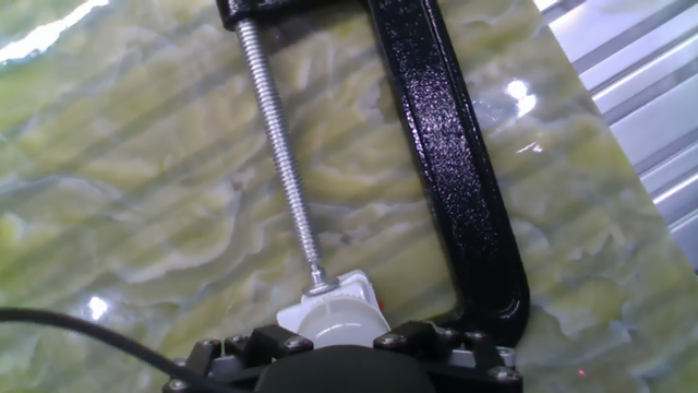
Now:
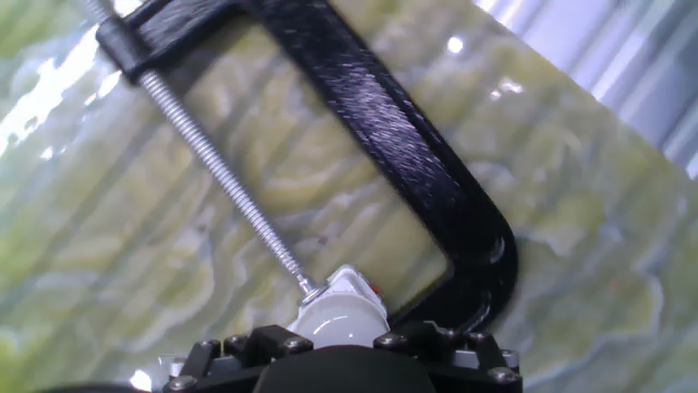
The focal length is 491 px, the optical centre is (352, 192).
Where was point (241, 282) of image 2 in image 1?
[255, 250]
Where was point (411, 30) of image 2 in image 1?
[504, 73]
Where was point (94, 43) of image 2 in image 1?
out of view
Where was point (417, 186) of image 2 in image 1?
[455, 220]
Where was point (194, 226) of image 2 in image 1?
[231, 181]
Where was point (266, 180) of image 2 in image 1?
[315, 163]
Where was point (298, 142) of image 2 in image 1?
[359, 139]
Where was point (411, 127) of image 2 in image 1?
[471, 164]
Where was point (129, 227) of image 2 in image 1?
[169, 160]
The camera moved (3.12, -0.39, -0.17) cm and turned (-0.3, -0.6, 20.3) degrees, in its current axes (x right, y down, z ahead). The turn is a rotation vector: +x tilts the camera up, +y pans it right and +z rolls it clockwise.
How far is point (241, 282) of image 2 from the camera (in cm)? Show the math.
Same point in image 1: (255, 250)
Lens distortion: small
With the camera's turn undone = (255, 250) rotated by (0.3, 0.6, -20.3) degrees = (286, 276)
Shift in x = 286 − 241 = 45 px
Pixels from centre = 286 − 352 = -66 px
Depth = (focal length × move right − pixels from centre × move ahead) / shift = (491 × 3.12 − (-66) × (-0.17)) / 45 = (1531.92 − 11.22) / 45 = 1520.7 / 45 = 33.8 cm
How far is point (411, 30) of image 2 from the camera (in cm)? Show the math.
Same point in image 1: (504, 73)
Lens distortion: small
With the camera's turn undone = (504, 73) rotated by (0.3, 0.6, -20.3) degrees = (458, 24)
Shift in x = 458 − 411 = 47 px
Pixels from centre = 458 − 352 = 106 px
Depth = (focal length × move right − pixels from centre × move ahead) / shift = (491 × 3.12 − 106 × (-0.17)) / 47 = (1531.92 − (-18.02)) / 47 = 1549.94 / 47 = 33.0 cm
